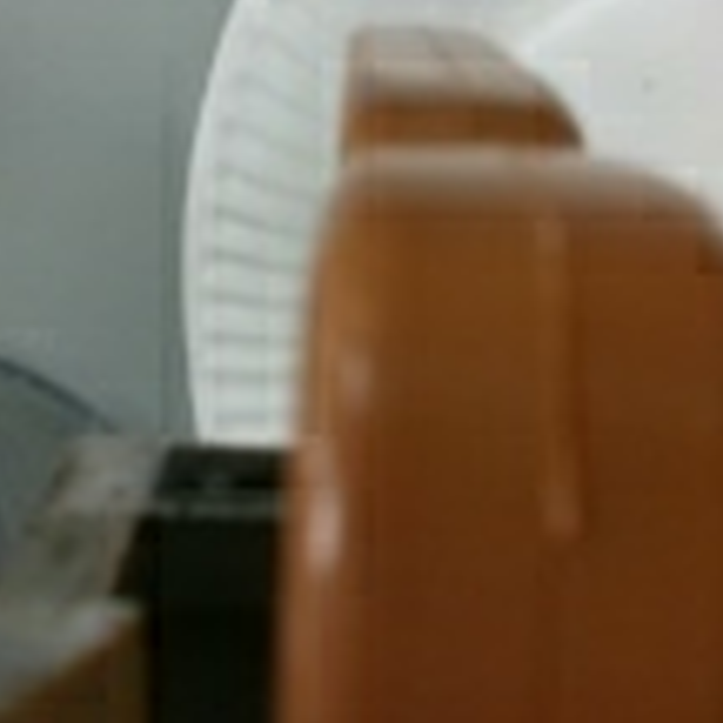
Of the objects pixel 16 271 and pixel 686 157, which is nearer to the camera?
pixel 686 157

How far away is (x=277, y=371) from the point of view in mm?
212

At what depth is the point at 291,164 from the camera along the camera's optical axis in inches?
7.71

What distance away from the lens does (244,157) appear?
0.650 feet

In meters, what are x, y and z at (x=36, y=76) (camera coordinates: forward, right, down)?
(0.253, -0.079, -0.069)

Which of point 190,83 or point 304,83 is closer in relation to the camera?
point 304,83

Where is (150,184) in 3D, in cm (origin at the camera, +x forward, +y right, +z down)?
(24.7, -5.1, -4.3)

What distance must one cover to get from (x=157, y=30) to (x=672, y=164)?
0.12 meters

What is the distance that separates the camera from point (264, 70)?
7.44 inches

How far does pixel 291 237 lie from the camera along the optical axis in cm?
20.2

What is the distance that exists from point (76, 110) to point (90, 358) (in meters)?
0.07

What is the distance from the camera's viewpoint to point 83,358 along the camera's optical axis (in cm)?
27.6

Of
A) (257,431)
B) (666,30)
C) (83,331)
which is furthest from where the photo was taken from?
(83,331)

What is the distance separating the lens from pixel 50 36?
0.25m

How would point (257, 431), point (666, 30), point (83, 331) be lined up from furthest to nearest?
point (83, 331) > point (257, 431) > point (666, 30)

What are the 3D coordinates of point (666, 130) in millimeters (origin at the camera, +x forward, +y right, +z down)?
(161, 48, -36)

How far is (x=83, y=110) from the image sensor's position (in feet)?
0.82

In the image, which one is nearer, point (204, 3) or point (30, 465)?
point (204, 3)

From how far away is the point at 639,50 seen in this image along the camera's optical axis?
16.1 cm

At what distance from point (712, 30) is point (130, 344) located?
0.16 meters

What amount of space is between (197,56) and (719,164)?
0.390 feet

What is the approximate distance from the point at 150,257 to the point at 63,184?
0.03 metres

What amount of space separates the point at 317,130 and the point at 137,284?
86 millimetres
